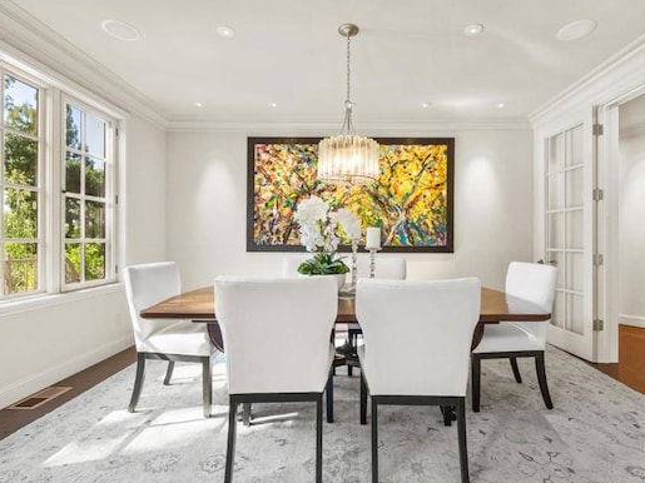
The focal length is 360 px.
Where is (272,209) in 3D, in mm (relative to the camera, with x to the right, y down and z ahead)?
(-569, -371, 4254)

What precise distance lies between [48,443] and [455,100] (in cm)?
399

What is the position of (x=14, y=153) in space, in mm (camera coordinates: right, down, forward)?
(-2116, -610, 2655)

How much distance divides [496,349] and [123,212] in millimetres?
3493

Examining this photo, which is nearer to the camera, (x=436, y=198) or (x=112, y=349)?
(x=112, y=349)

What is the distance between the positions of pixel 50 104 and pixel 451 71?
3149 mm

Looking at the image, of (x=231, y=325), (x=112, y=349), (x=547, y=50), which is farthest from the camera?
(x=112, y=349)

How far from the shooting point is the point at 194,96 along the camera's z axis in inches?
145

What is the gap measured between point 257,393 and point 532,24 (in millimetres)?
2695

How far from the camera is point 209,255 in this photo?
437 cm

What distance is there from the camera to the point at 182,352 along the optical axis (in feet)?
7.25

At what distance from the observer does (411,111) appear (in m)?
3.87

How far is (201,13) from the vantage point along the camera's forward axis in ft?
7.43

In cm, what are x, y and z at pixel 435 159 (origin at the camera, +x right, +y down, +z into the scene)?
(130, -94, 409)

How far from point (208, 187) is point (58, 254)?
5.71ft

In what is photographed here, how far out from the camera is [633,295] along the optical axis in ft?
13.9

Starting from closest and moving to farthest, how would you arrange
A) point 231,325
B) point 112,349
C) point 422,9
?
point 231,325 → point 422,9 → point 112,349

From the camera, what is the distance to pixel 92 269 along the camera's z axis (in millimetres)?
3385

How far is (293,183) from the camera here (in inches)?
166

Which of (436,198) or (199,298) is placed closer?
(199,298)

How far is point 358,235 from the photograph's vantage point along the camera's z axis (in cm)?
221

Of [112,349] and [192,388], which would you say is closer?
[192,388]

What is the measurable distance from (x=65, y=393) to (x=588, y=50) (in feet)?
14.6
